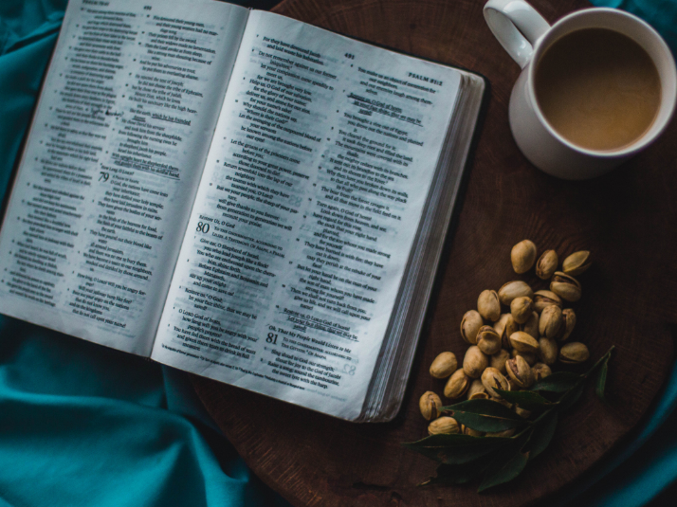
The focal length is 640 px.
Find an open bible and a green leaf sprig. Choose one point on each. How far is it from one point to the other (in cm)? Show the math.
Open bible: pixel (235, 198), depth: about 37.9 cm
Green leaf sprig: pixel (502, 420), depth: about 36.1 cm
Difference across the image: about 20.1 cm
Depth difference = 37.9 - 36.1 = 1.8 cm
Straight-line distance = sqrt(difference across the image^2 + depth difference^2) = sqrt(20.1^2 + 1.8^2) = 20.2 cm
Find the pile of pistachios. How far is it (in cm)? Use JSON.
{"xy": [511, 375], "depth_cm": 37.3}
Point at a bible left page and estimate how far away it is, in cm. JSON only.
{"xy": [114, 165], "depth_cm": 39.3}
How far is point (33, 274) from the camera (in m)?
0.400
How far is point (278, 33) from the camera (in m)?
0.380
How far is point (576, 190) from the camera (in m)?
0.387
